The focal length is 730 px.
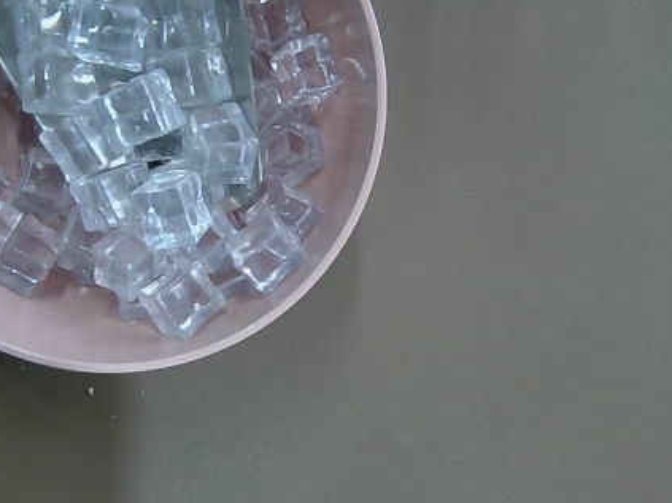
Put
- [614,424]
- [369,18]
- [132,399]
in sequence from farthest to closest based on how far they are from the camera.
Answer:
[614,424], [132,399], [369,18]

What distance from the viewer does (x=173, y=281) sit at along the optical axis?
0.284 metres

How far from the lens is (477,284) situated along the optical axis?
0.375m

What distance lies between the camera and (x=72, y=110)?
10.50 inches

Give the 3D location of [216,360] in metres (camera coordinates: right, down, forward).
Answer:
(-0.059, 0.055, 0.363)

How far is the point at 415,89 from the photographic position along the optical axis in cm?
36.5

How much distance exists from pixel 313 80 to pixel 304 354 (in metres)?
0.137

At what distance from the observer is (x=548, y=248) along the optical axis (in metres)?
0.377

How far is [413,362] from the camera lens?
374 millimetres

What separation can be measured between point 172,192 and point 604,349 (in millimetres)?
238

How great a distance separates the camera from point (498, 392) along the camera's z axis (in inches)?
14.93

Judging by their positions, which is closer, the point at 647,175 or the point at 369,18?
the point at 369,18

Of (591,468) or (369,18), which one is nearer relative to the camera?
(369,18)

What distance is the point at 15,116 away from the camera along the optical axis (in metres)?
0.330

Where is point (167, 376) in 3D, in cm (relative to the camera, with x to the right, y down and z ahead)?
(-8.4, 6.2, 36.2)

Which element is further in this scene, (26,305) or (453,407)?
(453,407)

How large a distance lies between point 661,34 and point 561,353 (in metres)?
0.168

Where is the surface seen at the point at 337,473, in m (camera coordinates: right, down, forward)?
(0.001, 0.112, 0.373)

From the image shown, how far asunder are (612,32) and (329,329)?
0.672 feet

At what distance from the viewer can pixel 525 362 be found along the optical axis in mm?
380

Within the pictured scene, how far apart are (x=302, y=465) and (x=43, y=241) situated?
0.556ft

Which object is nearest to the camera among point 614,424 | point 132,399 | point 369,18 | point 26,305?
point 369,18

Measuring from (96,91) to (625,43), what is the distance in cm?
26.1
